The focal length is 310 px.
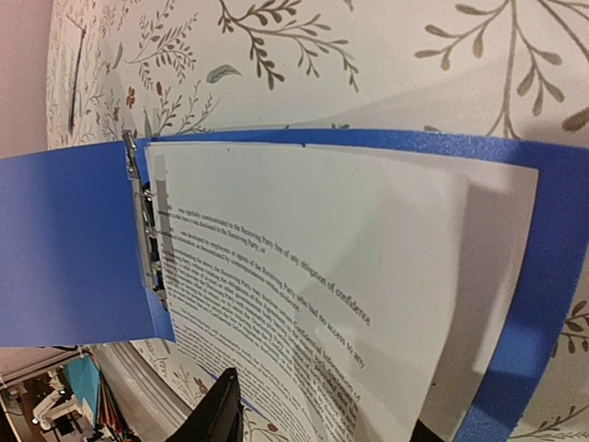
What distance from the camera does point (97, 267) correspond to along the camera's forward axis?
7.92 inches

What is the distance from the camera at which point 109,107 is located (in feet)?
0.74

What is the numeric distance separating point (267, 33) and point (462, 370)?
14.0 cm

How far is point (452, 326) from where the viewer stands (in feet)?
0.28

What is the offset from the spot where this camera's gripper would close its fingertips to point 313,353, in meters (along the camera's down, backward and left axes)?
(0.004, -0.032, -0.006)

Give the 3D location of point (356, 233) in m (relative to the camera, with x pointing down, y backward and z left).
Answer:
(0.004, -0.101, -0.020)

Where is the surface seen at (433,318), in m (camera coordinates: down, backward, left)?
(0.031, -0.088, -0.043)

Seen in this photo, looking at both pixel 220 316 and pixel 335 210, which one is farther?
pixel 220 316

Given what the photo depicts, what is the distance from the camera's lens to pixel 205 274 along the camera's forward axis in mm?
164

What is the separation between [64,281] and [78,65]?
10.67 inches

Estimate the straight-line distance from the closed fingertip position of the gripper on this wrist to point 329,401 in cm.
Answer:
4.5

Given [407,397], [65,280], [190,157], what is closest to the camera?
[407,397]

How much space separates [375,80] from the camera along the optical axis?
0.09 m

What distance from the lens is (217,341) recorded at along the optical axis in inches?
6.86

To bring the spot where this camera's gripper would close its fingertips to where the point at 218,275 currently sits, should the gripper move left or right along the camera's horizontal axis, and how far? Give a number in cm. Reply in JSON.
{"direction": "left", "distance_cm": 4.1}

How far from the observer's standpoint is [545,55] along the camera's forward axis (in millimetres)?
54

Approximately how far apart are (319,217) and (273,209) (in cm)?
2.1

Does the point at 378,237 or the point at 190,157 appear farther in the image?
the point at 190,157

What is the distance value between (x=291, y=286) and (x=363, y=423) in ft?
0.22

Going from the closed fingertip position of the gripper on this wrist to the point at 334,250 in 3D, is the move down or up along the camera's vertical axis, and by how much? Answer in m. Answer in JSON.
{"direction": "up", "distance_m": 0.042}

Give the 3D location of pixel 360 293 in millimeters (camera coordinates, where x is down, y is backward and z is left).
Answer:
(25, -104, -22)

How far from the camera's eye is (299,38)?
0.327ft

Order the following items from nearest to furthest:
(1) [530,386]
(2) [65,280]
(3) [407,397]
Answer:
(1) [530,386]
(3) [407,397]
(2) [65,280]

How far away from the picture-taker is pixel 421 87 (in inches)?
3.09

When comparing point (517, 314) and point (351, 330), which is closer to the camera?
point (517, 314)

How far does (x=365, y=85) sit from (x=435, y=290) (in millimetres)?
66

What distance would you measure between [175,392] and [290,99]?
0.30m
